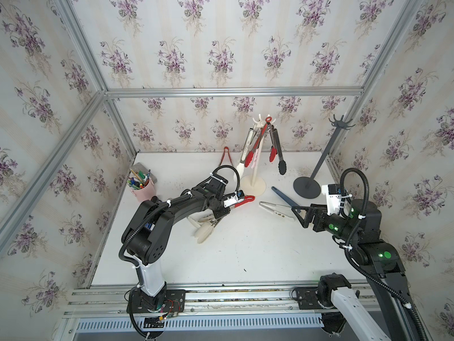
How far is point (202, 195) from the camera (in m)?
0.669
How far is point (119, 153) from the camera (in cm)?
111.5
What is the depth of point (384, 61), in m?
0.856
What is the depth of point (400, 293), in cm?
43.2
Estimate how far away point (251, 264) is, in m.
0.835
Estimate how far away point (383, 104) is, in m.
0.890
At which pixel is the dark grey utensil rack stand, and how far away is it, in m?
(302, 185), 1.104 m
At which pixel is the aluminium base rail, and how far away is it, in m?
(269, 306), 0.739 m
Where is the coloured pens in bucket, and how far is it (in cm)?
(138, 180), 97.8 cm
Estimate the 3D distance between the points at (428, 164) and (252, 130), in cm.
60.7
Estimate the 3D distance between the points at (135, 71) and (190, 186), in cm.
58.4
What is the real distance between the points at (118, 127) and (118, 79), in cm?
24.5
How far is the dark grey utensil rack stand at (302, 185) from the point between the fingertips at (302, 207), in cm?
43.0
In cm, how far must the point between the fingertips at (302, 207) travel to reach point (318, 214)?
10.2
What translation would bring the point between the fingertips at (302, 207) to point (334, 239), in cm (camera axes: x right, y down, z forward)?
5.8, 7.7, -10.1
